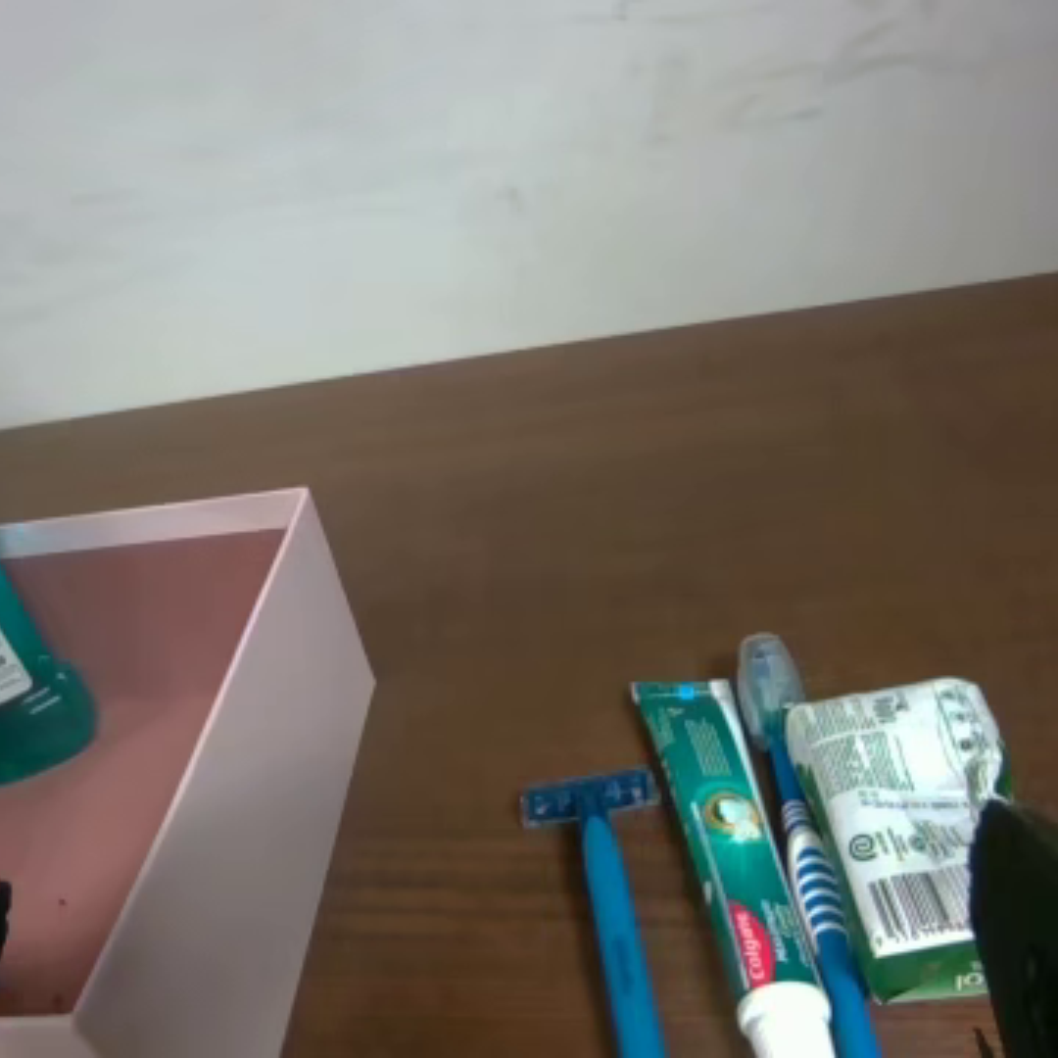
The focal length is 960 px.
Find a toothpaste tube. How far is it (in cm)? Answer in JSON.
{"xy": [783, 1012], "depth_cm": 21.9}
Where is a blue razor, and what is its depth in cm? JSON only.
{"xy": [580, 803], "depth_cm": 29.5}
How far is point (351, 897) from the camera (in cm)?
29.7
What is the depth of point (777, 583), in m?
0.380
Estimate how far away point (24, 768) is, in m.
0.348
